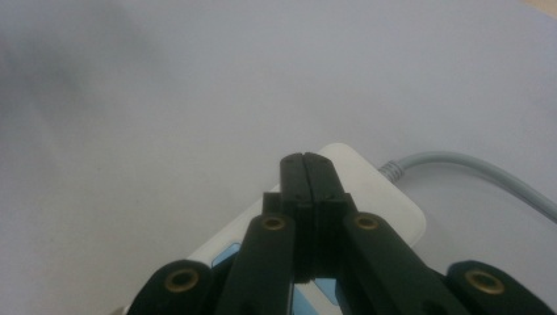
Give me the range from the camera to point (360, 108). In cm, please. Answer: Depth: 22.1 cm.
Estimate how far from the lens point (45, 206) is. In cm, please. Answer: Close to 19.4 cm.
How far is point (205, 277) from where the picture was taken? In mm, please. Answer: Looks like 58 mm.
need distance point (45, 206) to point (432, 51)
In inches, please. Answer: Looks like 12.7 in.
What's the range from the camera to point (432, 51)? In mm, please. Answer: Approximately 243 mm.
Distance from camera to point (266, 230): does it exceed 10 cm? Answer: no
